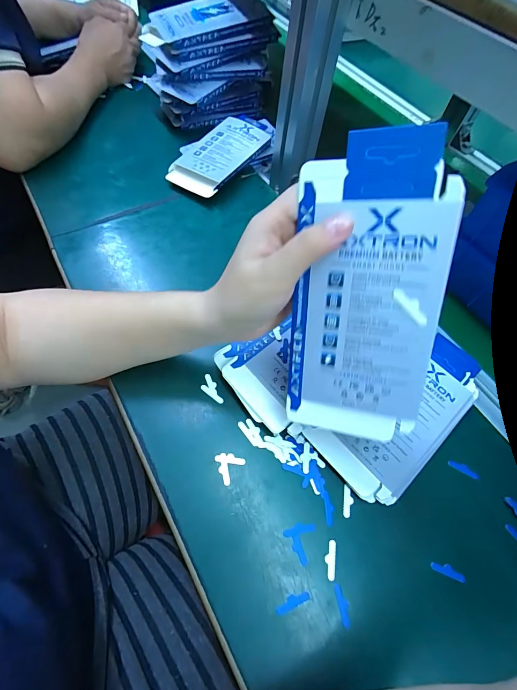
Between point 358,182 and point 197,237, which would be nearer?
point 358,182

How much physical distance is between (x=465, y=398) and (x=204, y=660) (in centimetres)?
35.2

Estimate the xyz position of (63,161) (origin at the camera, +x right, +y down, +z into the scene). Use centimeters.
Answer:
(-28.0, -26.3, 46.3)

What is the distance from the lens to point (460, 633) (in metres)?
0.23

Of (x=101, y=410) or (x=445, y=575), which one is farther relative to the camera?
(x=101, y=410)

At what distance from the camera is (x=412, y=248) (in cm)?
18.5

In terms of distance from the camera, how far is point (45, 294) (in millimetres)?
293

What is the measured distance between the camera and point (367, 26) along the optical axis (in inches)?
11.60

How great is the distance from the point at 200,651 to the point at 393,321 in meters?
0.35

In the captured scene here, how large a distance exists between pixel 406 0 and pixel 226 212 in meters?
0.26

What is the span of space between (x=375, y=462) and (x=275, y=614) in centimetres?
13.7

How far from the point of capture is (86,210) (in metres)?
0.42

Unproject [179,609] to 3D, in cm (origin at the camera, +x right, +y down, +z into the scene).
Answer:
(-8.0, 27.0, 33.2)

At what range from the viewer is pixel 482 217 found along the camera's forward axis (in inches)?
13.19

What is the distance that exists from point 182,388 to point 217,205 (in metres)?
0.26

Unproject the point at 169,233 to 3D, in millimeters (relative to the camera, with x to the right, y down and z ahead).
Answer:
(-113, -142, 411)

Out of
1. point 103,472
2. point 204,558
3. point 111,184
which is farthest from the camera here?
point 111,184

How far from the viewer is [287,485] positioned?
279 millimetres

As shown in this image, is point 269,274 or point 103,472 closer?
point 269,274

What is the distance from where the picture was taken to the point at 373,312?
20.4 cm

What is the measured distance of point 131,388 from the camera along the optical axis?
0.31m

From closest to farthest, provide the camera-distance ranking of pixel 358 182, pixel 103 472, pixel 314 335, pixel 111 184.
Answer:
1. pixel 358 182
2. pixel 314 335
3. pixel 103 472
4. pixel 111 184

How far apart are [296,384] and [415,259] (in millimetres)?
113
